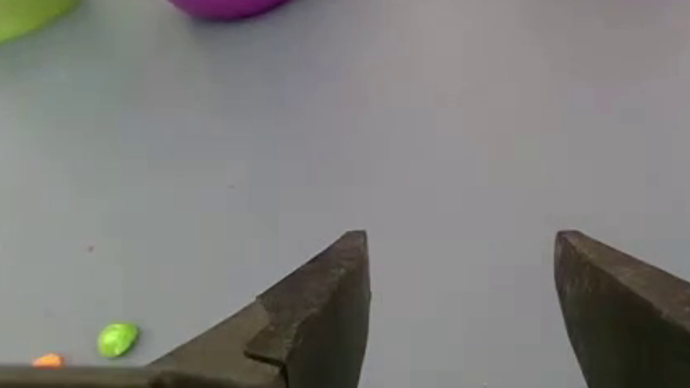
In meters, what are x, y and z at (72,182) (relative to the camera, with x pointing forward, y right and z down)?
(0.308, -0.146, -0.007)

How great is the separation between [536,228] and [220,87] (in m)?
0.215

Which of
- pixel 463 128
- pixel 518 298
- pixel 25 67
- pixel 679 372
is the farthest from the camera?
pixel 25 67

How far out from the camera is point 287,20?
0.377m

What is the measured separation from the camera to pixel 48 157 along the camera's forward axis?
0.330 metres

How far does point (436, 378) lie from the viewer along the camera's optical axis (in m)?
0.183

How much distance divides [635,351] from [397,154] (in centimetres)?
19.6

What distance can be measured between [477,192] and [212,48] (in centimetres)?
22.8

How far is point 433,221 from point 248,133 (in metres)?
0.125

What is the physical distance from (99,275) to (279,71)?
15.5cm

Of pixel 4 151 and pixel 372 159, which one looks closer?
pixel 372 159

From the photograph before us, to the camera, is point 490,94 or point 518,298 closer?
point 518,298

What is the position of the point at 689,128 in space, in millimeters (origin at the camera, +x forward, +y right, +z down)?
(226, 159, -30)

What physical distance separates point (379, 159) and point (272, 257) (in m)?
0.070

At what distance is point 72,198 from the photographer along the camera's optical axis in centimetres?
29.8

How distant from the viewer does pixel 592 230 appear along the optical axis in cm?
20.5

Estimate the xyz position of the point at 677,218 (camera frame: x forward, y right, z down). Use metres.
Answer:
(0.197, 0.133, 0.010)

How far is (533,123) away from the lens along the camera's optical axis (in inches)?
9.93

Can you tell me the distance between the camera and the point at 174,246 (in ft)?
0.844

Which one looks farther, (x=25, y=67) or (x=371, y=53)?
(x=25, y=67)

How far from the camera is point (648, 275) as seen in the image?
0.253 ft

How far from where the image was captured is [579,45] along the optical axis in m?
0.284

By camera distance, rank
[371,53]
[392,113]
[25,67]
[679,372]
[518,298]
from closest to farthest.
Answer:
[679,372] → [518,298] → [392,113] → [371,53] → [25,67]
